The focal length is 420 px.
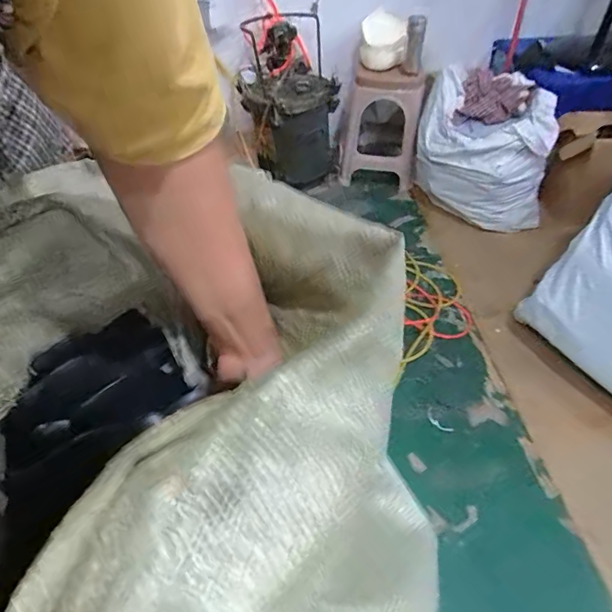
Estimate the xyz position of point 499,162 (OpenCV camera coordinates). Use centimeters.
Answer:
(68.6, -50.8, 150.1)

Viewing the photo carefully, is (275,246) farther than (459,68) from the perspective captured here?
No

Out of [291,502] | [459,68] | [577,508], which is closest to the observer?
[291,502]

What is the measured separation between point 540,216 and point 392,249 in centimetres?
151.5

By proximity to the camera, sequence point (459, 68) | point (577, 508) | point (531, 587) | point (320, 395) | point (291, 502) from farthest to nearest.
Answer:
point (459, 68), point (577, 508), point (531, 587), point (320, 395), point (291, 502)

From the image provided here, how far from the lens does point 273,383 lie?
0.236 metres

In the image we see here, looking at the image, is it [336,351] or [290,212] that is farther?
[290,212]

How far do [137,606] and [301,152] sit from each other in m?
1.597

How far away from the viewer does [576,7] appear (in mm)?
1292

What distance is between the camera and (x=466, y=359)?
1.269 metres

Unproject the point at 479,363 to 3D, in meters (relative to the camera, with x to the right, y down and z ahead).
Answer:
(0.517, 0.172, 1.258)

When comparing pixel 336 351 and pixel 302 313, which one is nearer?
pixel 336 351

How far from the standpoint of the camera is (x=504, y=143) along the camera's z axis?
1.464 meters

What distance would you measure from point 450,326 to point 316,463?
1.240 metres

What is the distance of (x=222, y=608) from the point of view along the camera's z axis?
0.173 m

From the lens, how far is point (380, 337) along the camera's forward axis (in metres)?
0.277

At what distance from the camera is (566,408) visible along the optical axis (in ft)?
3.685

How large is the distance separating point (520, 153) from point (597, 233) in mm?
481

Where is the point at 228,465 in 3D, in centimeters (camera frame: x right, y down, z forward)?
(-3.8, 7.7, 20.5)

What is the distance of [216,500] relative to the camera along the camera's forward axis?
0.194 metres

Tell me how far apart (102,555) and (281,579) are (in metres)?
0.080

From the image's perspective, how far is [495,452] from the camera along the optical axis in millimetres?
1082

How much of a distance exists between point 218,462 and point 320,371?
3.00 inches
